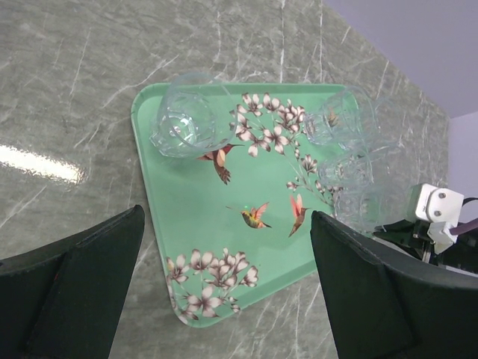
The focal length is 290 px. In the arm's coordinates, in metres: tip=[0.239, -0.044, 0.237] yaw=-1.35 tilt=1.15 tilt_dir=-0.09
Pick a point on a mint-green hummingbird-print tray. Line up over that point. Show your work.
Mint-green hummingbird-print tray: pixel (234, 238)
Going straight down, the gripper lands at: (123, 224)
Error right in the image ~ 0.150 m
Error up in the image ~ -0.017 m
Image right, in the arm's axes = (cos(yaw), sin(yaw)) = (cos(-1.35), sin(-1.35)) = (0.219, -0.976)
Image up, in the arm's axes = (-sin(yaw), cos(yaw)) = (0.976, 0.219)
Move = error right * image right + error up * image up = 0.150 * (0.219, -0.976) + (-0.017) * (0.976, 0.219) = (0.016, -0.150) m
New position = tip + move = (0.239, -0.044) + (0.016, -0.150) = (0.255, -0.194) m
Length of the move = sqrt(0.016**2 + (-0.150)**2) = 0.151 m
Lined up already (within 0.02 m)? 0.151 >= 0.02, so no
